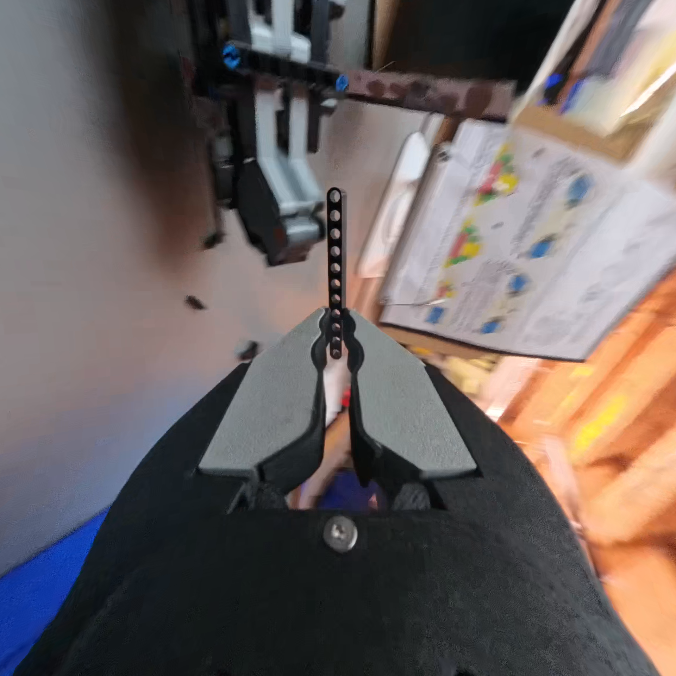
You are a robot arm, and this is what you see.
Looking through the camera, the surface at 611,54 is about 175.7 cm away.
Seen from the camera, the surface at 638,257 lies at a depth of 43.4 cm.
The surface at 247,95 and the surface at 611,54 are 291.1 cm apart.
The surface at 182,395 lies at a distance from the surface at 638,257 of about 64.8 cm.
